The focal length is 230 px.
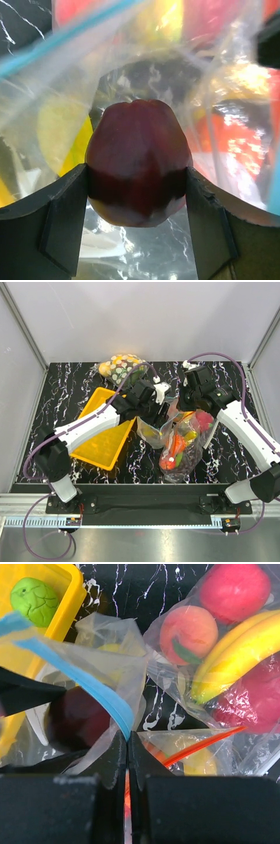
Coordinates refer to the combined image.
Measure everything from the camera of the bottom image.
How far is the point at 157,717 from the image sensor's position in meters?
0.374

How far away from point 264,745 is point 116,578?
1.054 feet

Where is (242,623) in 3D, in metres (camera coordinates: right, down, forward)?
(0.120, -0.093, 0.270)

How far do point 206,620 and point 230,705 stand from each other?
0.105 metres

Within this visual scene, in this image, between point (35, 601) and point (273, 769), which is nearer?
point (35, 601)

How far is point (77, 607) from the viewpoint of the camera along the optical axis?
1.163 ft

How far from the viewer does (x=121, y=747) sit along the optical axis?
4.43 inches

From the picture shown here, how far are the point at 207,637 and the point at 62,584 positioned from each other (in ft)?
0.839

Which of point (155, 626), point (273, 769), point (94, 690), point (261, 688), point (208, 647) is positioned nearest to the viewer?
point (94, 690)

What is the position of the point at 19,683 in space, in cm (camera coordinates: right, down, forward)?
(-9.3, -1.6, 17.3)

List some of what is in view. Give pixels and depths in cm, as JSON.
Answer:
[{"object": "banana", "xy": [244, 645], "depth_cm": 24.4}, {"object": "red apple", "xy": [235, 590], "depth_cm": 26.7}, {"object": "bright green ball", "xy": [34, 600], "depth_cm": 31.7}]

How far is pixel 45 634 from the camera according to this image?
32.3 cm

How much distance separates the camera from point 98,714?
0.198 meters

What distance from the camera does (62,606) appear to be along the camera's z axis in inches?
12.27

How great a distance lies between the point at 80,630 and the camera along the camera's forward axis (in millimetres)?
370

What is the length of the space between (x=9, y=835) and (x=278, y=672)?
0.277 m

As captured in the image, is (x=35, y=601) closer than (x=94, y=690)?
No

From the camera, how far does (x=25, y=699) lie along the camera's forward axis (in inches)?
7.58
